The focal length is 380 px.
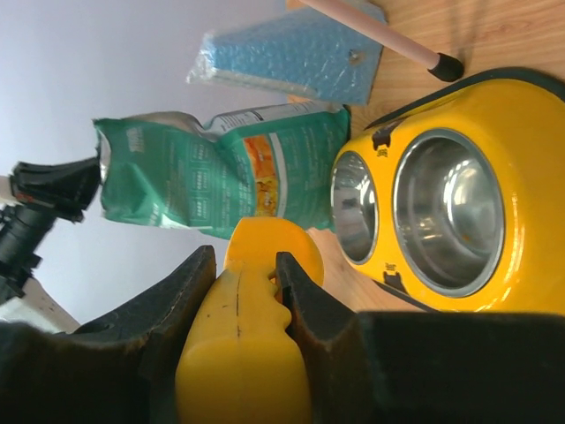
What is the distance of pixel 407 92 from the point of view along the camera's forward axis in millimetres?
415

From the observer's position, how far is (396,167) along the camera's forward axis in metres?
0.362

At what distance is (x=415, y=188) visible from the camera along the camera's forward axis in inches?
14.22

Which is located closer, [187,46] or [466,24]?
[466,24]

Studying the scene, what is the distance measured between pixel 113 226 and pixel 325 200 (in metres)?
0.585

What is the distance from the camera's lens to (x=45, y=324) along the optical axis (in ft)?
1.881

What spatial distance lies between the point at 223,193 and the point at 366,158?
7.12 inches

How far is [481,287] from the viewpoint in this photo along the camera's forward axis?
0.273m

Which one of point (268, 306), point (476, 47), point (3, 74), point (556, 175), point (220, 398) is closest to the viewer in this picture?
point (220, 398)

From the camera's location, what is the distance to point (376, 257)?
16.60 inches

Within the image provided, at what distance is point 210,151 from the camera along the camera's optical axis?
18.85 inches

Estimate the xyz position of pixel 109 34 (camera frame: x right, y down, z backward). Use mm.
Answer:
(-371, -383, -786)

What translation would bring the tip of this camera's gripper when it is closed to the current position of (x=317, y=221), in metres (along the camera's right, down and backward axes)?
(0.067, -0.003, -0.439)

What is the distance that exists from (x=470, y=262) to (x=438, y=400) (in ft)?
1.059

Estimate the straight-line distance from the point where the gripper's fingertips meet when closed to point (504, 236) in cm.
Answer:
18.4

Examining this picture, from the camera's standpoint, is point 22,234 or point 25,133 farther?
point 25,133

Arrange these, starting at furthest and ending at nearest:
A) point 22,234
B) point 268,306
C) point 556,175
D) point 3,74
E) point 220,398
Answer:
point 3,74
point 22,234
point 556,175
point 268,306
point 220,398

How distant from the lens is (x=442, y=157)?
0.331m

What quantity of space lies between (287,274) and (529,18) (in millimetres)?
275

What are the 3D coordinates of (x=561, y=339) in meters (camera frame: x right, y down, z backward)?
(0.024, 0.011, -0.034)

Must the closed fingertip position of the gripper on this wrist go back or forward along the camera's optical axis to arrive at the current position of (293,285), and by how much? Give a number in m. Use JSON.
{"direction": "back", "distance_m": 0.047}

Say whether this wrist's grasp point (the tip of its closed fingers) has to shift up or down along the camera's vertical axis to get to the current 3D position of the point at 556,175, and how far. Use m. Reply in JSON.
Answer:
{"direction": "up", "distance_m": 0.039}

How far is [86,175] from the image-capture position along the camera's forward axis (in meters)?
0.512

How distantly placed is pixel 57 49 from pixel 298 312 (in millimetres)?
913

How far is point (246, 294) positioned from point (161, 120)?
41.6 cm

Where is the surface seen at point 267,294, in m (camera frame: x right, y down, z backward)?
(-0.004, 0.022, -0.101)

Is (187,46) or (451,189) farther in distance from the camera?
(187,46)
